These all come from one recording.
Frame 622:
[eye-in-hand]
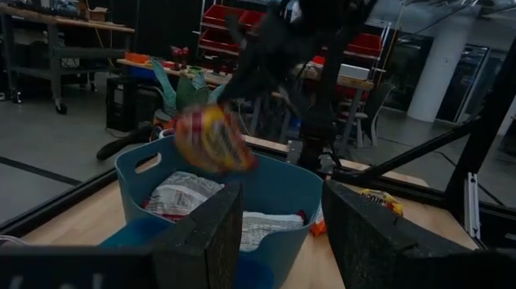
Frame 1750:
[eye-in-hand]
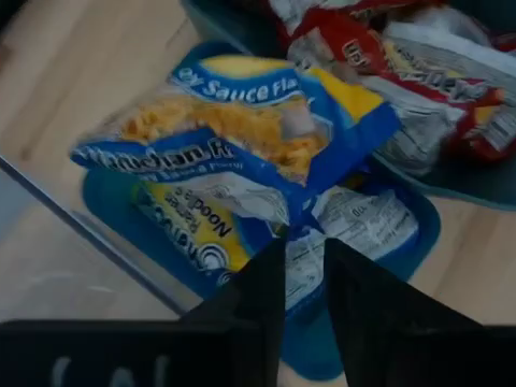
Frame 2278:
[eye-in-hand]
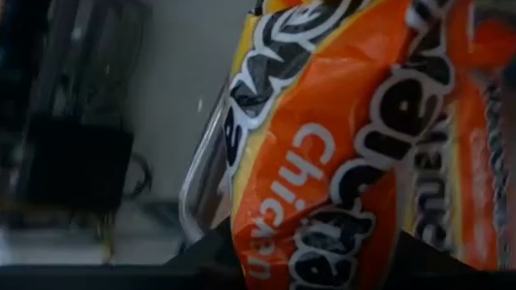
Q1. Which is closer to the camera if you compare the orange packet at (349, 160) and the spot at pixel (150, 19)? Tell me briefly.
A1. The orange packet at (349, 160) sits closer.

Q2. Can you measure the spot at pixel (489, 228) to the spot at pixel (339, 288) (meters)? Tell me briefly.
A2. I'd say 0.09 meters.

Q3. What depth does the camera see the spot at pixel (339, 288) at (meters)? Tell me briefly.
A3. About 0.06 meters from the camera.

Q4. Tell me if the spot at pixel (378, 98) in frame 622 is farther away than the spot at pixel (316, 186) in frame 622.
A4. yes

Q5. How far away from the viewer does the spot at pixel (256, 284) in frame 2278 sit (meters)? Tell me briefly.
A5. Looks like 0.06 meters.

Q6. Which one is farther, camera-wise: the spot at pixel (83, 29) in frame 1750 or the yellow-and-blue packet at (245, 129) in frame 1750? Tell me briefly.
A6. The spot at pixel (83, 29) in frame 1750 is further away.

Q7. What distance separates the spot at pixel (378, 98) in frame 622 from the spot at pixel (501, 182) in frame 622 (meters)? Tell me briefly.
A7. Approximately 1.91 meters.

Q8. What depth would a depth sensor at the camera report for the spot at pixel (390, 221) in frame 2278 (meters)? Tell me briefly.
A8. Around 0.06 meters.

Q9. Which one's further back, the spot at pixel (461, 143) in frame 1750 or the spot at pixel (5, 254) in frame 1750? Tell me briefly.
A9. Looks like the spot at pixel (5, 254) in frame 1750.

